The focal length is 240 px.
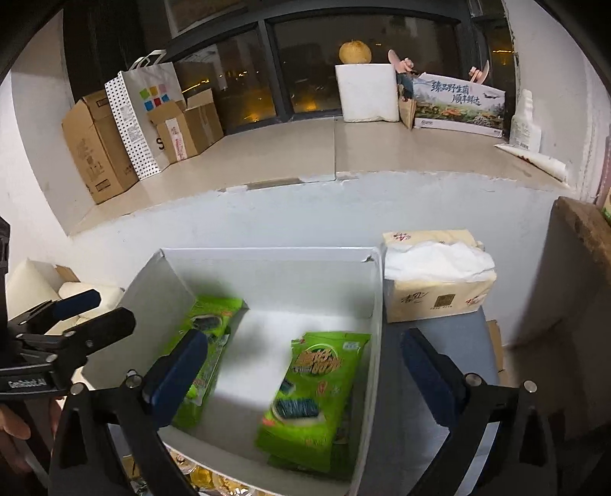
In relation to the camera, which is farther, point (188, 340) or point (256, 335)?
point (256, 335)

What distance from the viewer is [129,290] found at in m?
0.238

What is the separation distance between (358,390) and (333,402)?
4.1 cm

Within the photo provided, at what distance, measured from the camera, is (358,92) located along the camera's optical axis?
498 mm

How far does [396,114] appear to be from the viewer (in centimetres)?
51.9

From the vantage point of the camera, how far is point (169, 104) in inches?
19.30

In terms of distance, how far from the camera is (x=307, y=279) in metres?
0.256

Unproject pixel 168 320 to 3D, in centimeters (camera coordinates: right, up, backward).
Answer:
(-19.7, -8.4, -30.4)

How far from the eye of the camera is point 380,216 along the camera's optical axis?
0.355m

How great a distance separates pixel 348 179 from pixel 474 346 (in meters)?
0.289

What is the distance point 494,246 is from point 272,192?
43.3 cm

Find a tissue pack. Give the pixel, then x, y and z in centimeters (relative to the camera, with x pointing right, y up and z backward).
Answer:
(435,275), at (13.9, -1.2, -21.4)

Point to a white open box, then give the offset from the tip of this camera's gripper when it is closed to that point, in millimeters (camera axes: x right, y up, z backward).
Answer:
[267, 260], offset (-37, 41, -120)

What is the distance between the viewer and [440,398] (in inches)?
2.52

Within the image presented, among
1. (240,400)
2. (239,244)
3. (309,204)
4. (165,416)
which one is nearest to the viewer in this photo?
(165,416)

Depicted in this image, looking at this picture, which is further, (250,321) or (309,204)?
(309,204)

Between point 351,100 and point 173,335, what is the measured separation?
683mm

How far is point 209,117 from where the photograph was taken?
2.165 ft

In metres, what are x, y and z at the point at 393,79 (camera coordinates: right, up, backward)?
(0.245, 0.492, -0.445)
